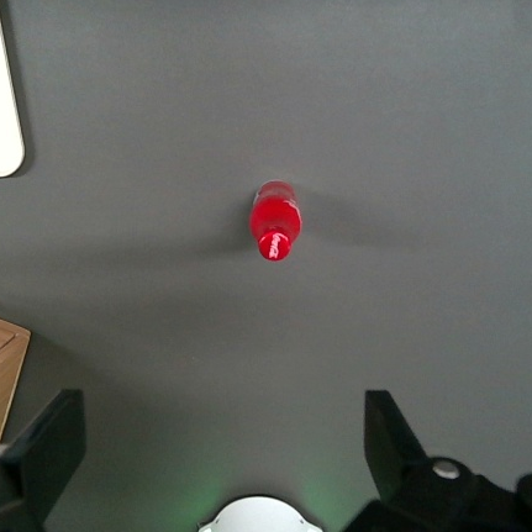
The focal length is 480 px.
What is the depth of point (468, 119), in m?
0.552
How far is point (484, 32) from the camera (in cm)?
52.7
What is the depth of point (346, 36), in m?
0.533
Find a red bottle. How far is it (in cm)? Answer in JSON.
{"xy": [274, 222], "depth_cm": 43.0}
